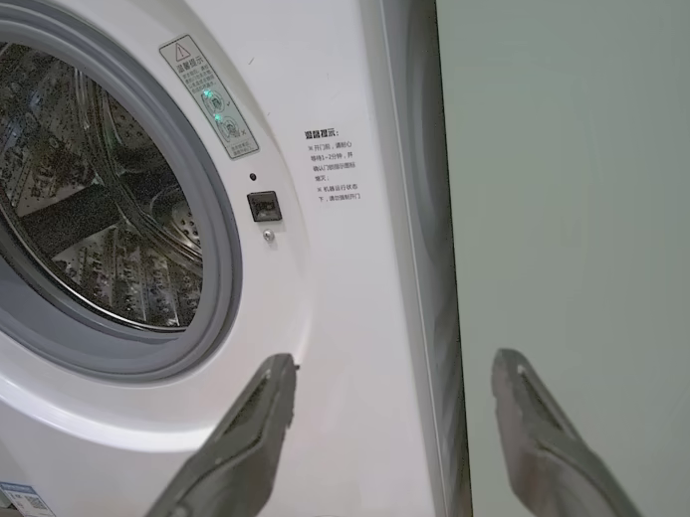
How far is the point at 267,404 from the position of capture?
0.09 meters

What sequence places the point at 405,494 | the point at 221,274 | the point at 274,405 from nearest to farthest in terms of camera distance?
the point at 274,405 < the point at 221,274 < the point at 405,494

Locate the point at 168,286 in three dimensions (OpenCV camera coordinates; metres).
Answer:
(-0.270, 0.047, 0.778)

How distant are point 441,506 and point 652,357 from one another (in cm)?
26.8

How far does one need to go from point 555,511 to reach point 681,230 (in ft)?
0.97

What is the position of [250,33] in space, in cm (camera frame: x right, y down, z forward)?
(-5.6, -13.4, 30.4)

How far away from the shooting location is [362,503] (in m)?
0.49

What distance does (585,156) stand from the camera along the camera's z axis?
0.29 meters

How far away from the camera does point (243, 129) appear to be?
353 mm

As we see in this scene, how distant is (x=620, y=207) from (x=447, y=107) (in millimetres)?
127

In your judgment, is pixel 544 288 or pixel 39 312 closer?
pixel 544 288

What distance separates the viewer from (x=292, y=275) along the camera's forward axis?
399mm

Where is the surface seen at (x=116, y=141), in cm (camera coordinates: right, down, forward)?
(-34.9, -17.8, 79.0)

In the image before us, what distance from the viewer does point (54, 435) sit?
56.8 centimetres

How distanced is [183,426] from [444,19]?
0.46 meters

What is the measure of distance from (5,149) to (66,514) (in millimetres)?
489

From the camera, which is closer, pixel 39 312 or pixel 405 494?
pixel 405 494

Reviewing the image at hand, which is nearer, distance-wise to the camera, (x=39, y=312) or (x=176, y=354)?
(x=176, y=354)

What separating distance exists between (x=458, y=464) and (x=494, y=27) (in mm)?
413

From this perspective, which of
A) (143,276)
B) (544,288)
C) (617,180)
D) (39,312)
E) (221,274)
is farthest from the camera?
(143,276)

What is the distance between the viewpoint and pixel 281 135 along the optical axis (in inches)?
12.88

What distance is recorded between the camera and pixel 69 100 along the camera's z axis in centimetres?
72.3

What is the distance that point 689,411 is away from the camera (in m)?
0.35
